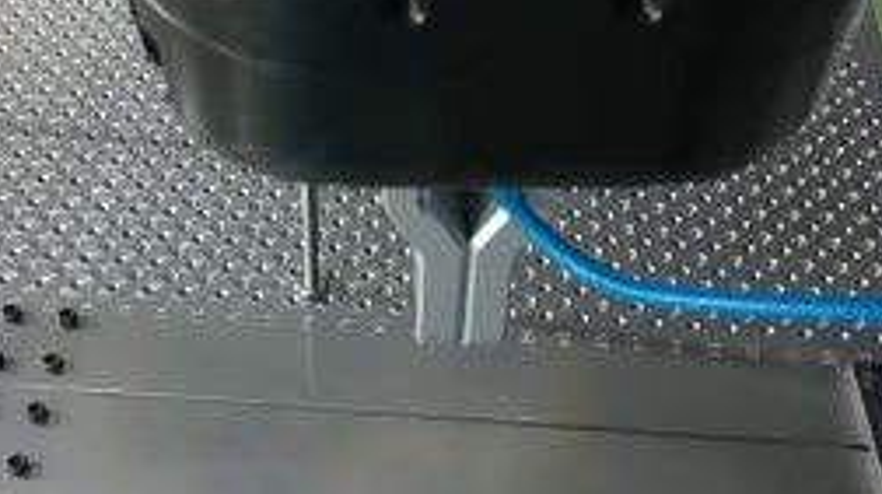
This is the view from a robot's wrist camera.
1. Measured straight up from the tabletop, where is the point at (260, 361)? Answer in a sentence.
Its height is 0.000 meters.
